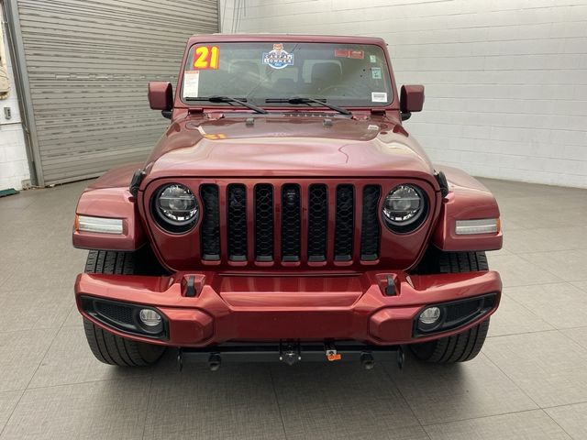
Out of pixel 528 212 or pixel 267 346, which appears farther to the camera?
pixel 528 212

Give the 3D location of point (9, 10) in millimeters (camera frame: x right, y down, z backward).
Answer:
(-3899, -2878, -6613)

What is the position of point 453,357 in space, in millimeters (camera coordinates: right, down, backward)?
(863, 740, -2598)

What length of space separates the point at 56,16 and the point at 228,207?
692 centimetres

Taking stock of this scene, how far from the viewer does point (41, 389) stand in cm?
251

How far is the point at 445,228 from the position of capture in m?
2.09

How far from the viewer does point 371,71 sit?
3.32 metres

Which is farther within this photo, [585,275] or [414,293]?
[585,275]

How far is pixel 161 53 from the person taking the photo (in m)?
9.11

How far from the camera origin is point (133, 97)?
870 centimetres

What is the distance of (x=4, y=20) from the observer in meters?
6.61

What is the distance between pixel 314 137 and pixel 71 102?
6.61 m

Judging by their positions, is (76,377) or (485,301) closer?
(485,301)

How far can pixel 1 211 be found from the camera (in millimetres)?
6125

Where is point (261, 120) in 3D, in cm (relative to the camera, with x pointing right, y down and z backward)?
(-18, -57, -274)

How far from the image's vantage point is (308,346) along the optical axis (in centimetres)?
210

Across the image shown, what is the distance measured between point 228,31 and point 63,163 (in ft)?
15.1

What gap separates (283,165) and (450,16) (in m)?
7.26

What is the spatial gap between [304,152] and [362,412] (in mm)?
1309

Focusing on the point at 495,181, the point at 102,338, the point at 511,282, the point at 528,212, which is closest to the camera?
the point at 102,338

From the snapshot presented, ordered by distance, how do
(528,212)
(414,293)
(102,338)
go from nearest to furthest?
(414,293) → (102,338) → (528,212)

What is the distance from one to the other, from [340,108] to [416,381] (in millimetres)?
1679

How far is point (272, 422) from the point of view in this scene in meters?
2.29
